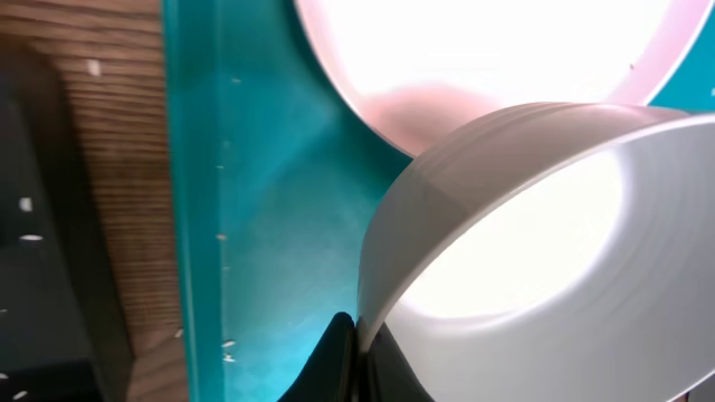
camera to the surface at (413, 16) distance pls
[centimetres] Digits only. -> 15.3
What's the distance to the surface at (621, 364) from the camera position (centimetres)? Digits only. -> 12.2
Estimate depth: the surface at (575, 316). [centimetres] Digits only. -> 13.4
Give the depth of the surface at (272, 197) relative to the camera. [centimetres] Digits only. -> 17.1
